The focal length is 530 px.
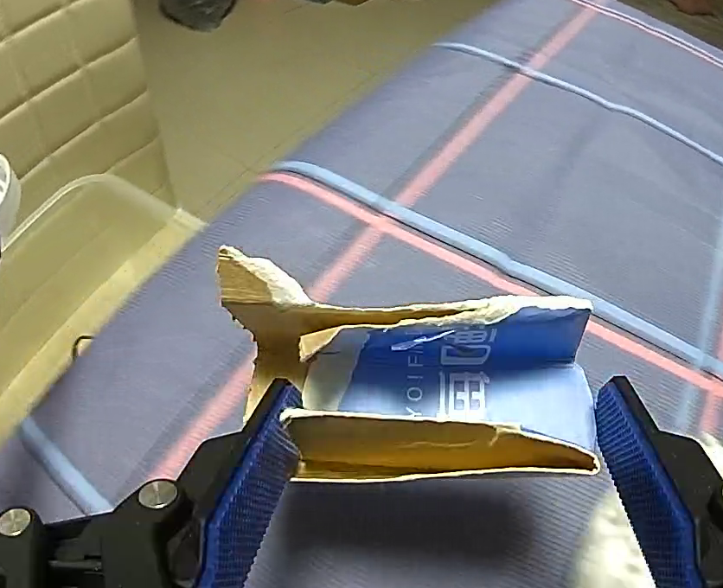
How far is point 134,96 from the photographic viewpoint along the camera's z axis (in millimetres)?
491

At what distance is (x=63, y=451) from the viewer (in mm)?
169

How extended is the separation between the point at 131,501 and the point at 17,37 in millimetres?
457

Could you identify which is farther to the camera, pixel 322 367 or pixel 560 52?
pixel 560 52

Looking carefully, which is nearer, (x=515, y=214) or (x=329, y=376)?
(x=329, y=376)

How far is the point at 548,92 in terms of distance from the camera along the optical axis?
0.300 m

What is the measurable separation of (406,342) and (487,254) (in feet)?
0.385

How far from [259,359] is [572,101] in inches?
10.37

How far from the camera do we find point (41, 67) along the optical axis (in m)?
0.388

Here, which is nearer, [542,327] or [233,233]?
[542,327]

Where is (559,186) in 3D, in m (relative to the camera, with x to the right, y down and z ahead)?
(0.098, -0.054, 0.249)

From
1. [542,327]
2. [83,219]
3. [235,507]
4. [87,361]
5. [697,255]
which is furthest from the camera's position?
[83,219]

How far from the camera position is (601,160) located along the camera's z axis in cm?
26.3

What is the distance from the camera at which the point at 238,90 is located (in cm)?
160.6

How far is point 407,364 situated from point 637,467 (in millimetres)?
57

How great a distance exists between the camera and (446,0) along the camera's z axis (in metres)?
2.027

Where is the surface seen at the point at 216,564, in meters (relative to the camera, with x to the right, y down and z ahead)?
(-0.023, 0.040, 0.071)

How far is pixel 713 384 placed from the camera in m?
0.183

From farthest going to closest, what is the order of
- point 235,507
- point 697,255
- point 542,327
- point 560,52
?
point 560,52
point 697,255
point 542,327
point 235,507

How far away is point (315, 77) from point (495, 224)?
1580 millimetres

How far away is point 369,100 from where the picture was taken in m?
0.294

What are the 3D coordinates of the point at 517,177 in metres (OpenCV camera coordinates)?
(0.077, -0.058, 0.252)

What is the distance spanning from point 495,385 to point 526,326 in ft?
0.058
